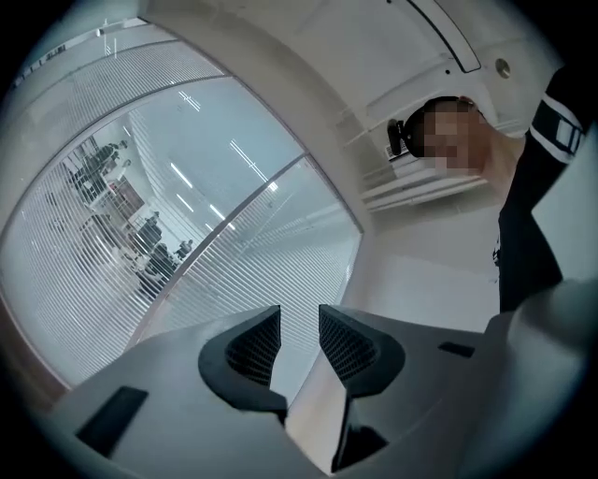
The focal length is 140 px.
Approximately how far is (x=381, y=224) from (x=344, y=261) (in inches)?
37.84

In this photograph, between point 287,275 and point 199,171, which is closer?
point 199,171

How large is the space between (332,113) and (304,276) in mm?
1994

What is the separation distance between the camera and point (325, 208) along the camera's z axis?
44.48 inches

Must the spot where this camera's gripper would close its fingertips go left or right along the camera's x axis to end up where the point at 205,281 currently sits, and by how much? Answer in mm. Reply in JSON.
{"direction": "left", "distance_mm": 409}

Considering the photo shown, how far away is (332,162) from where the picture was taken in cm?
128.3

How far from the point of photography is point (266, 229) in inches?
30.11

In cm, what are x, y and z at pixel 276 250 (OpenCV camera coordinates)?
(-12.5, 6.6, 78.4)

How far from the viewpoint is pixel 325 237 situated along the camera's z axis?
1.073m

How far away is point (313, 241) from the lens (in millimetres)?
983

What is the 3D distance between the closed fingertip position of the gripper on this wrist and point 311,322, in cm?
91.8

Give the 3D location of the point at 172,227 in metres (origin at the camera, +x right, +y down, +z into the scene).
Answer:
(-0.518, -0.045, 0.465)

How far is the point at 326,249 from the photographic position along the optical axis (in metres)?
1.056

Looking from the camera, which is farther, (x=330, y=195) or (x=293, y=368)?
(x=330, y=195)

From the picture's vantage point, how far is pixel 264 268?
72.4cm

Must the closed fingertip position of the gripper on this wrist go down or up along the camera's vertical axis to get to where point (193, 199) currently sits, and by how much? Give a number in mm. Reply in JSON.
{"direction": "up", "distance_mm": 227}

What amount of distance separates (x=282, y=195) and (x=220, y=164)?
409 millimetres

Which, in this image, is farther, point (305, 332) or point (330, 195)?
point (330, 195)

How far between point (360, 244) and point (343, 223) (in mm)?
312

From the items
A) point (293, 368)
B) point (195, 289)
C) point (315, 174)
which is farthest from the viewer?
point (315, 174)

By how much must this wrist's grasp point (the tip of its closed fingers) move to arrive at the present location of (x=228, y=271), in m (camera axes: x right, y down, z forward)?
(-0.332, 0.100, 0.495)

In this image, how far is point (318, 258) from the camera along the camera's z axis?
988mm

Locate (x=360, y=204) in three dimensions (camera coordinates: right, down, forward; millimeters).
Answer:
(695, -385, 1486)

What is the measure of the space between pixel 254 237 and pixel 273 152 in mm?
604

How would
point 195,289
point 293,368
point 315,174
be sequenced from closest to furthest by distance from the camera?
point 195,289 → point 293,368 → point 315,174

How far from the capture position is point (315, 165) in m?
1.140

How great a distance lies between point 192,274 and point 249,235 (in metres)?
0.318
